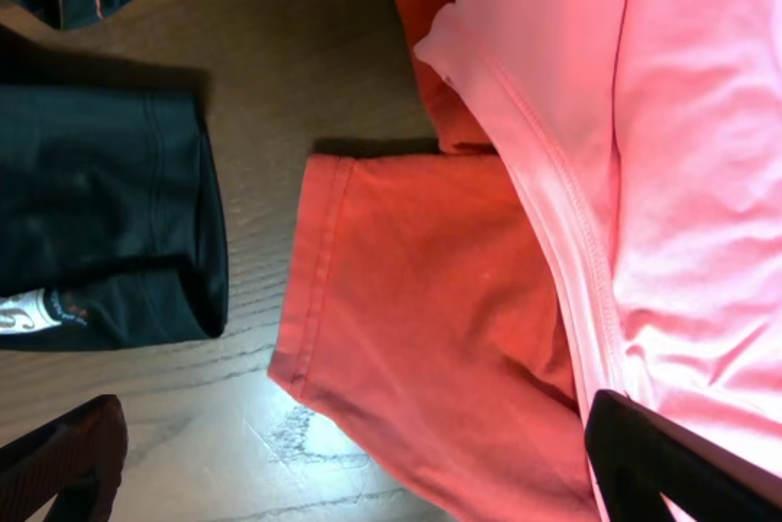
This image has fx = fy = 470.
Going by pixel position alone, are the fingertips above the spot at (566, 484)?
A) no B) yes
B
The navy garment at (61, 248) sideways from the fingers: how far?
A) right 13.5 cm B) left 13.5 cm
B
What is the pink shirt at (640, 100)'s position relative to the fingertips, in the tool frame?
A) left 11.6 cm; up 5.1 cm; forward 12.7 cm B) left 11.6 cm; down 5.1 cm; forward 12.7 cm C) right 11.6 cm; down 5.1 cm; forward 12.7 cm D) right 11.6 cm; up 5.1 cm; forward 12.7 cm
D
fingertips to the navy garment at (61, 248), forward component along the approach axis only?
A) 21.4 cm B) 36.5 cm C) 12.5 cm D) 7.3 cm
C
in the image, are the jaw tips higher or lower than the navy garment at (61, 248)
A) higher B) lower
B
